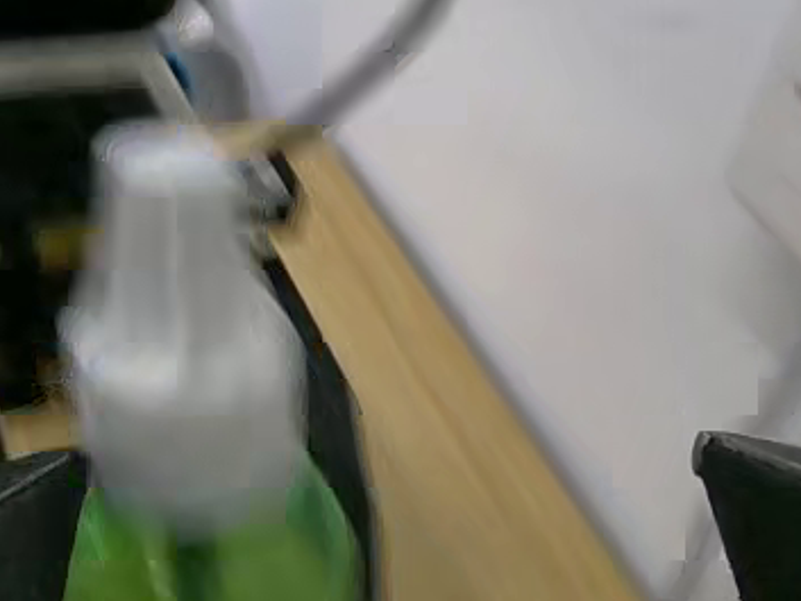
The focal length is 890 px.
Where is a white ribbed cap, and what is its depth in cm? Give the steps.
Pixel: (178, 339)
Edges: (66, 348), (278, 306)
Size in pixels = sqrt((278 - 66)**2 + (348 - 306)**2) = 216 px
Physical size ~ 2.5 cm
Depth = focal length * physical size / size in pixels = 890 * 2.5 / 216 = 10.3 cm
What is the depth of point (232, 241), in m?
0.093
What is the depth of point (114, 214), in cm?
9.0
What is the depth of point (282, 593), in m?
0.111
